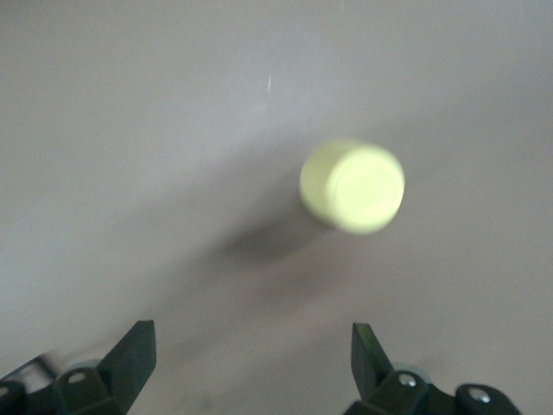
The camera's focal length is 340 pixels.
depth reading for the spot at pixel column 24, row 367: 33.3 centimetres
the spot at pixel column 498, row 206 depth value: 32.9 centimetres
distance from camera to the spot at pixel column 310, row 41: 29.8 centimetres
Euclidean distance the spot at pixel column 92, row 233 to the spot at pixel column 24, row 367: 15.8 centimetres
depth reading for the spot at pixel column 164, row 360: 33.9 centimetres
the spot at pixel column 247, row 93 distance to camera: 30.2 centimetres
